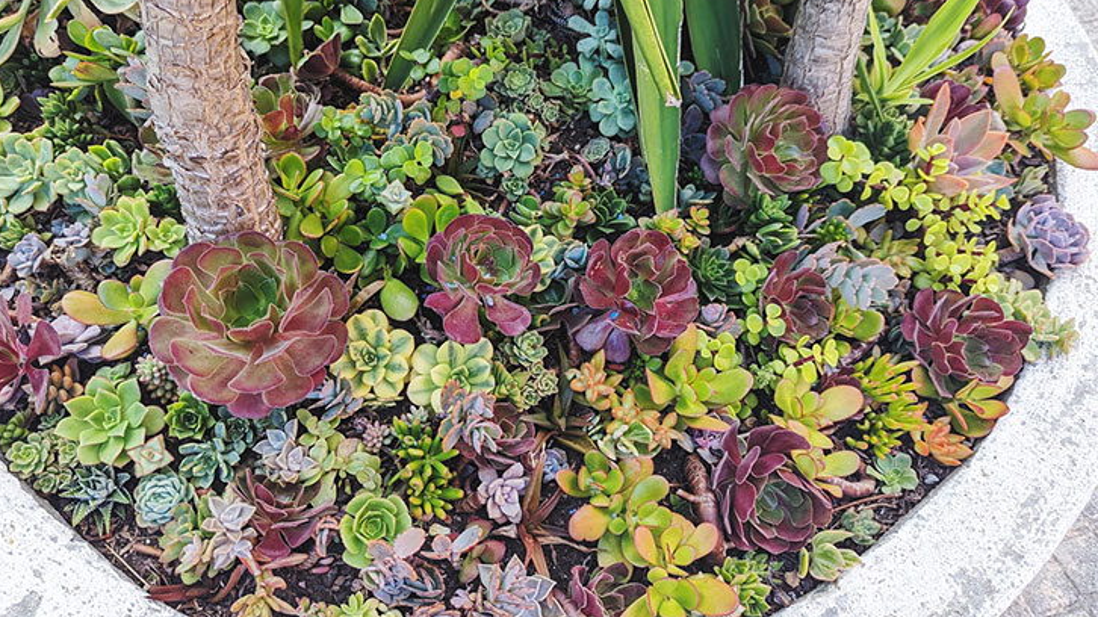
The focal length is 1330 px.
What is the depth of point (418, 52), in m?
1.290
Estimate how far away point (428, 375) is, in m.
1.202
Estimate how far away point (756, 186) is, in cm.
128.1
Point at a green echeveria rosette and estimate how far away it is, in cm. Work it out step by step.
Position in the image: (250, 322)
Endpoints: (151, 325), (341, 322)
Size in the image = sqrt((341 - 151)^2 + (325 - 322)^2) = 190 px
Physical size ≈ 16.0 cm
Distance from the camera = focal length * physical size / size in the image = 1330 * 16.0 / 190 = 112.0 cm
